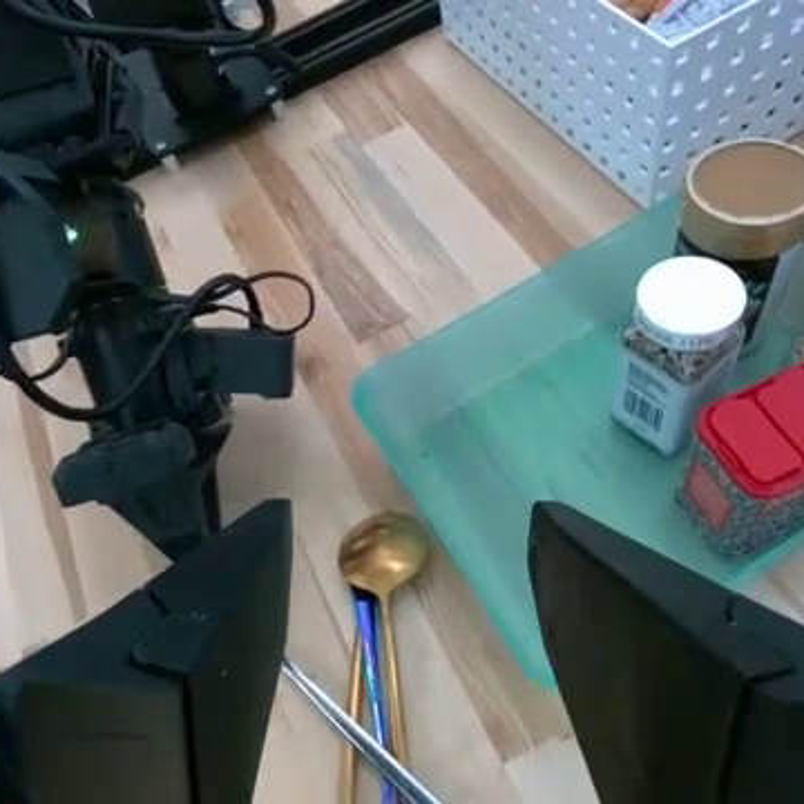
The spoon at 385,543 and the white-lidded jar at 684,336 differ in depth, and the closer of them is the white-lidded jar.
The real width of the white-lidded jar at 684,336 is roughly 5cm.
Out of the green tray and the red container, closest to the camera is the red container.
